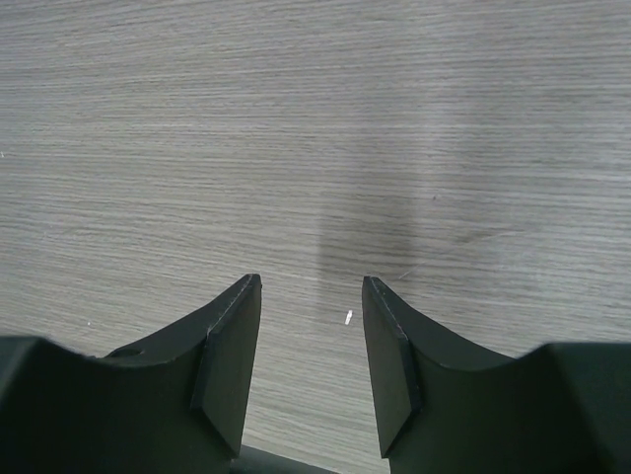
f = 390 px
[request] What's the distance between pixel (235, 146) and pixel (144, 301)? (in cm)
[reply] About 12.2cm.
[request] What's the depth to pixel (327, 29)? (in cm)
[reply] About 20.3cm.
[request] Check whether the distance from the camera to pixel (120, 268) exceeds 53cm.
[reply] Nope.
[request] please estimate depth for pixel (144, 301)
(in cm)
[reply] About 25.8cm.
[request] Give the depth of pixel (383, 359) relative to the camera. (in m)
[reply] About 0.102m.
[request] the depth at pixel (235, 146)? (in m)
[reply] About 0.226m.
